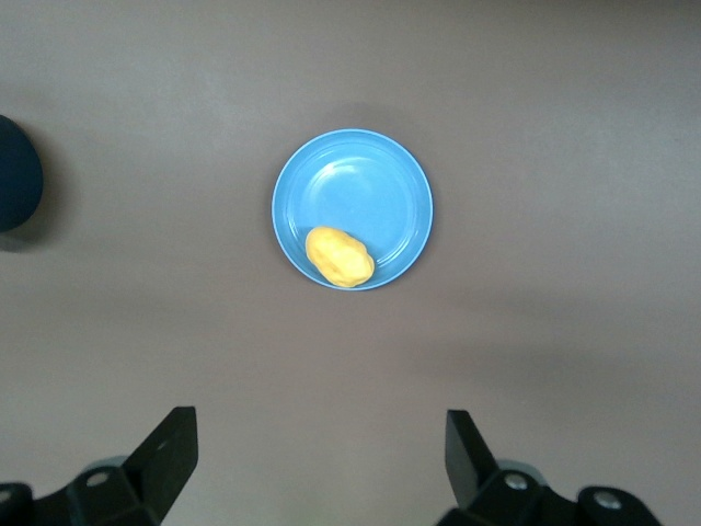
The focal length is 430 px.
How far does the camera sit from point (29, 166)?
1.777ft

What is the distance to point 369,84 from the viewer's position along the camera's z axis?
0.521 m

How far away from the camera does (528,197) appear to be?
53.4 cm

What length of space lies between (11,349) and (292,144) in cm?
50.8

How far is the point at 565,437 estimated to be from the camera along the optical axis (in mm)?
585

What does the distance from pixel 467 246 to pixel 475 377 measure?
0.595ft

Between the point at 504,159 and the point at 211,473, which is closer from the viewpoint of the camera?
the point at 504,159

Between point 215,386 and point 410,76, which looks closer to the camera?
point 410,76

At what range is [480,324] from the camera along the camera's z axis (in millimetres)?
564

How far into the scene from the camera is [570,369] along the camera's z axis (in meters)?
0.569

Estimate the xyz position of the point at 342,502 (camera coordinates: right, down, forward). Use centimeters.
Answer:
(-1.6, 35.1, 62.1)

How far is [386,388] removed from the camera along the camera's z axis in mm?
587

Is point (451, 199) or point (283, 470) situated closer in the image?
point (451, 199)

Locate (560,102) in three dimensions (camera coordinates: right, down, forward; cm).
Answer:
(25.2, -19.8, 51.2)

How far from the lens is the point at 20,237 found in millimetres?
580

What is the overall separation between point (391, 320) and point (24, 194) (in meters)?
0.502

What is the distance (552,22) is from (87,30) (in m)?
0.572

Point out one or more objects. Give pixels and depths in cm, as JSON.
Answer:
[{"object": "plate", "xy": [372, 186], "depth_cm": 53.3}, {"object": "pot", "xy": [16, 174], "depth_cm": 52.0}, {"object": "potato", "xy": [337, 258], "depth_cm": 50.5}]
